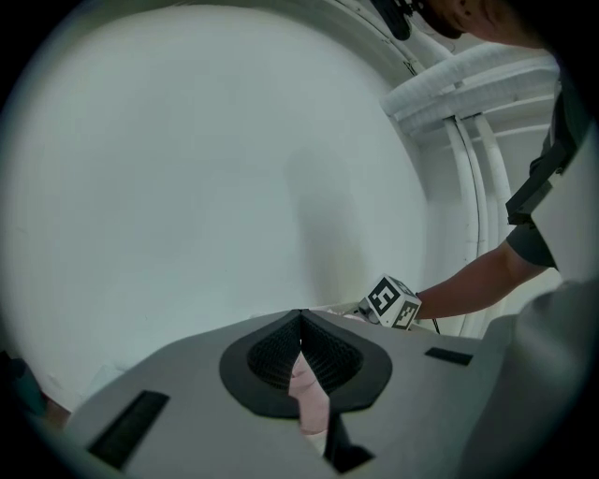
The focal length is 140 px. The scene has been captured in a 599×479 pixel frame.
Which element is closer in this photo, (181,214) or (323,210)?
(181,214)

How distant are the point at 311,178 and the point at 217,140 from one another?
0.704 ft

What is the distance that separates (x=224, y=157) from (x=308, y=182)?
0.184 meters

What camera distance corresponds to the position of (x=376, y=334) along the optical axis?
6.6 cm

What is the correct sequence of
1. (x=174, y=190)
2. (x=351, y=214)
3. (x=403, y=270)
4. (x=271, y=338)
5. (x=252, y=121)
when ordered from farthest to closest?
1. (x=403, y=270)
2. (x=351, y=214)
3. (x=252, y=121)
4. (x=174, y=190)
5. (x=271, y=338)

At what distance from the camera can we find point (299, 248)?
11.88 inches

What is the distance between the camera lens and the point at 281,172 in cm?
27.9

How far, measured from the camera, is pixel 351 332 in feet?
0.232

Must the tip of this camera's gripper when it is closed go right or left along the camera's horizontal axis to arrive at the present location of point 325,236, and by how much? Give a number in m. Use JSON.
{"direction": "right", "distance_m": 0.052}

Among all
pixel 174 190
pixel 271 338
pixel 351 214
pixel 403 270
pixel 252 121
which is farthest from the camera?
pixel 403 270

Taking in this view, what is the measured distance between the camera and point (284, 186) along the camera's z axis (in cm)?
28.4

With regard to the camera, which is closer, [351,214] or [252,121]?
[252,121]

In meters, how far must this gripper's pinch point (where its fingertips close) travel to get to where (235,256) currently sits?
0.187

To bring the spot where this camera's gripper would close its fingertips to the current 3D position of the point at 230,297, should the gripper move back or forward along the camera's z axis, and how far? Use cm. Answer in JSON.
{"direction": "forward", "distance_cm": 13.2}

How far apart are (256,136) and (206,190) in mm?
156

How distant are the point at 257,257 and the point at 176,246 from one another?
0.494ft

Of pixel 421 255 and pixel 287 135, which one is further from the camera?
pixel 421 255

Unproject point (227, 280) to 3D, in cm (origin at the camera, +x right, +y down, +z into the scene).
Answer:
(-13.3, 7.3, 24.1)

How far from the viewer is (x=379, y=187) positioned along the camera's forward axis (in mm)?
426

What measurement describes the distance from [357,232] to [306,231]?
6.45 inches

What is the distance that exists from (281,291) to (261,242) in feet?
0.359

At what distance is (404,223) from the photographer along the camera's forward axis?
1.662 ft

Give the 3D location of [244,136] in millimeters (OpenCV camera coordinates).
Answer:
(-114, -217, 242)

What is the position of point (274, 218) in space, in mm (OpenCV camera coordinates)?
(-50, -45, 276)

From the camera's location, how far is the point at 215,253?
231 millimetres

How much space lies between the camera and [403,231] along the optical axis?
1.647 ft

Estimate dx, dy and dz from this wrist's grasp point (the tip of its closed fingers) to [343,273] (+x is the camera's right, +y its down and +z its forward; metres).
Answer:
(0.108, 0.033, 0.247)
